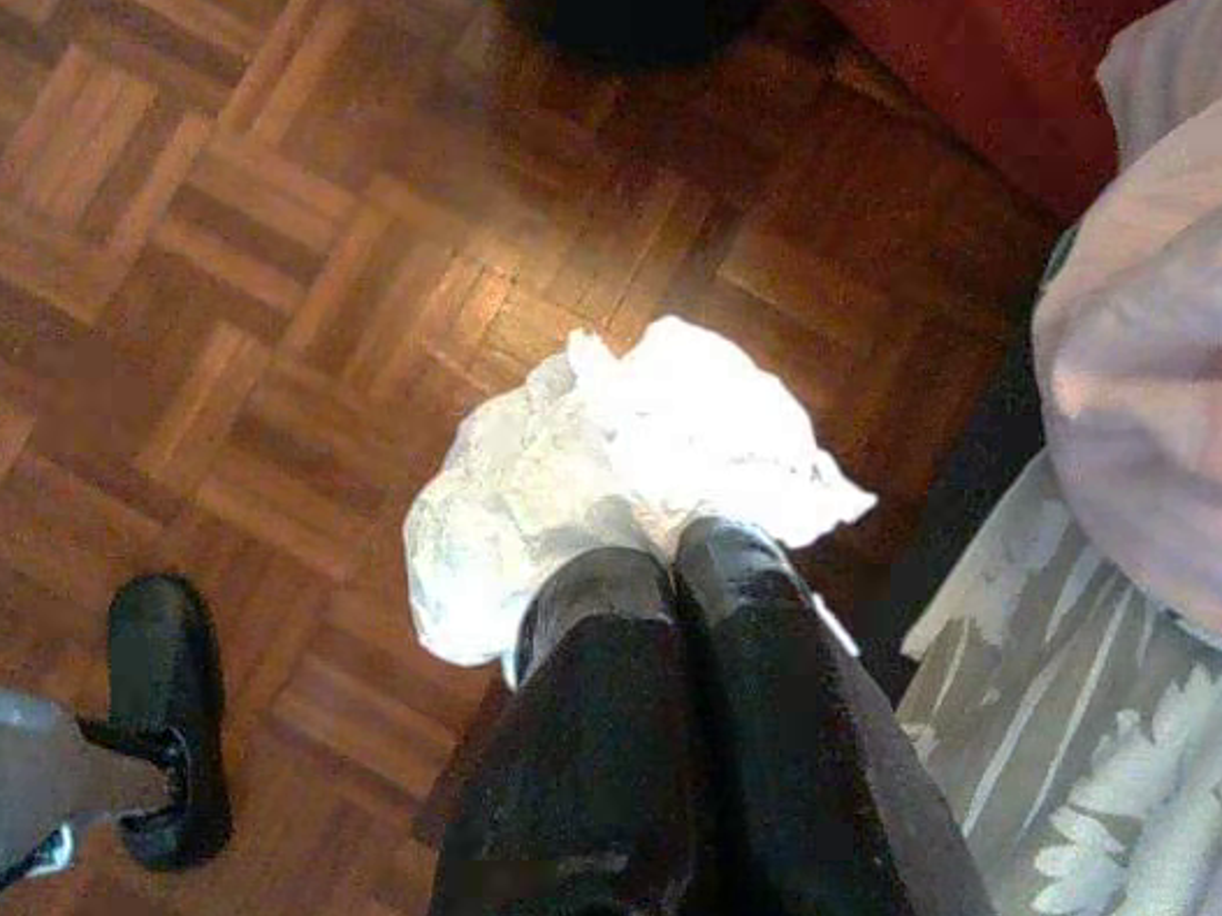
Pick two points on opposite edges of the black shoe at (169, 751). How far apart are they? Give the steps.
Physical size: about 20.4 cm
Opposite edges: (157, 575), (177, 869)
Apparent size = sqrt((177 - 157)^2 + (869 - 575)^2) = 295 px
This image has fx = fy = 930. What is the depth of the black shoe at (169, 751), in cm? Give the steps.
Depth = focal length * physical size / apparent size = 930 * 20.4 / 295 = 64.3 cm
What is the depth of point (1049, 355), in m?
0.268
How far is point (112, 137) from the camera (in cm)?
66.6
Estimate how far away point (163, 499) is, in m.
0.664
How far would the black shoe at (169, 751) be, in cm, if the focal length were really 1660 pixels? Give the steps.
Depth = focal length * physical size / apparent size = 1660 * 20.4 / 295 = 114.8 cm
